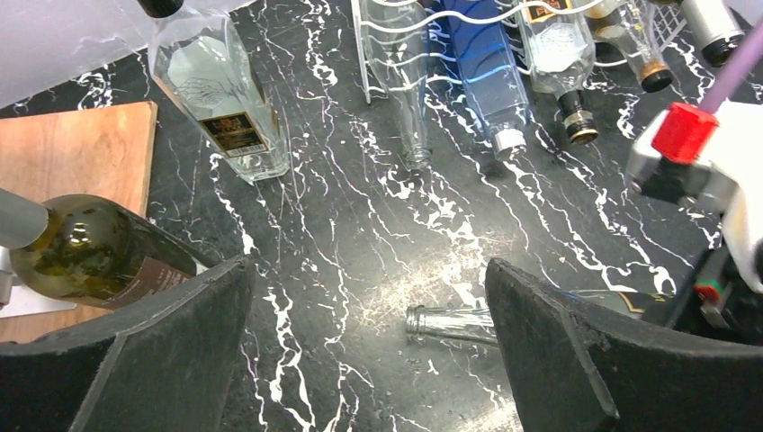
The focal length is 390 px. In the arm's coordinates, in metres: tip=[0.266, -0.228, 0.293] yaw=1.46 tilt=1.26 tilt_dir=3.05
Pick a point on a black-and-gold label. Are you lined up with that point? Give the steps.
Black-and-gold label: at (231, 130)
Going straight down, the gripper lands at: (383, 337)
Gap right in the image ~ -0.142 m
Gap up in the image ~ 0.178 m
Image right, in the arm's axes = (cos(yaw), sin(yaw)) = (cos(1.46), sin(1.46)) = (0.111, 0.994)
Image up, in the arm's axes = (-sin(yaw), cos(yaw)) = (-0.994, 0.111)
Move = gap right * image right + gap up * image up = -0.142 * (0.111, 0.994) + 0.178 * (-0.994, 0.111) = (-0.193, -0.121) m
Target = tip + move = (0.266, -0.228) + (-0.193, -0.121) = (0.073, -0.349) m
Length of the move = sqrt((-0.193)**2 + (-0.121)**2) = 0.228 m
Lined up (within 0.02 m)? 0.228 >= 0.02, so no
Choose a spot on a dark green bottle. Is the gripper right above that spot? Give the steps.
Dark green bottle: at (94, 256)
Going straight down, the gripper lands at: (383, 337)
Gap right in the image ~ -0.185 m
Gap up in the image ~ 0.031 m
Image right, in the arm's axes = (cos(yaw), sin(yaw)) = (cos(1.46), sin(1.46)) = (0.111, 0.994)
Image up, in the arm's axes = (-sin(yaw), cos(yaw)) = (-0.994, 0.111)
Move = gap right * image right + gap up * image up = -0.185 * (0.111, 0.994) + 0.031 * (-0.994, 0.111) = (-0.051, -0.180) m
Target = tip + move = (0.266, -0.228) + (-0.051, -0.180) = (0.215, -0.408) m
Length of the move = sqrt((-0.051)**2 + (-0.180)**2) = 0.187 m
Lined up (within 0.02 m)? 0.187 >= 0.02, so no
